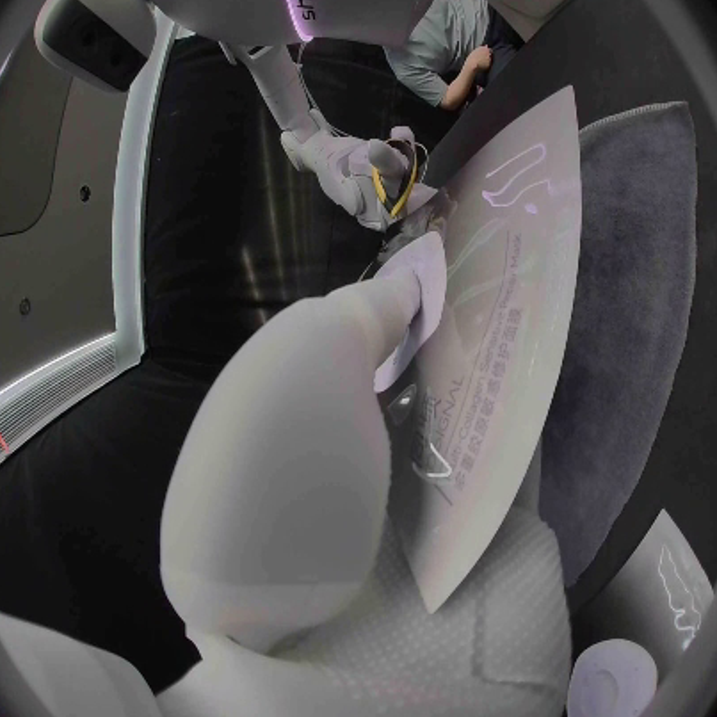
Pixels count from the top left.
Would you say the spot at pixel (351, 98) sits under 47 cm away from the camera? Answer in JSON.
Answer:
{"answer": false}
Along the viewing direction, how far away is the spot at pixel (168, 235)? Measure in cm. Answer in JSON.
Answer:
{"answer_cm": 105.8}
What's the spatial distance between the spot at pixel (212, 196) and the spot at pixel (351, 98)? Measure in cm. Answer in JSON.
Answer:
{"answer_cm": 80.7}
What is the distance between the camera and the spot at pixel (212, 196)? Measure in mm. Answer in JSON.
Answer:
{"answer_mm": 1034}
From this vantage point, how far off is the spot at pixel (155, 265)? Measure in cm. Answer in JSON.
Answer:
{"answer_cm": 111.2}
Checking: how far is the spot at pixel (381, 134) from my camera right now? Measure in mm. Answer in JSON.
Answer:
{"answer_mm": 868}
